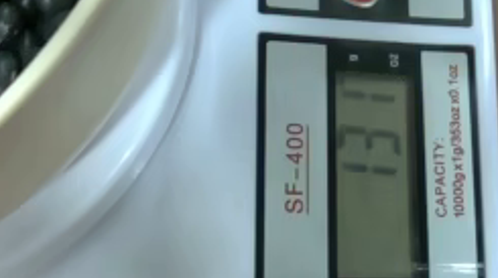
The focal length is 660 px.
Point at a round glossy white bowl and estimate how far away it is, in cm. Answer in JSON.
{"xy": [15, 149], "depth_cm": 8.1}
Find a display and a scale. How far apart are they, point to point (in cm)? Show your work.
Display: pixel (370, 94), depth: about 16.4 cm
Scale: pixel (277, 203), depth: about 15.6 cm
Gap across the image: about 3.6 cm
Depth gap = 16.4 - 15.6 = 0.8 cm
Straight-line distance = sqrt(gap across the image^2 + depth gap^2) = sqrt(3.6^2 + 0.8^2) = 3.7 cm
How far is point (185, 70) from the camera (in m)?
0.16
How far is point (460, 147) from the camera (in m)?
0.17
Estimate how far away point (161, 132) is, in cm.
15.5
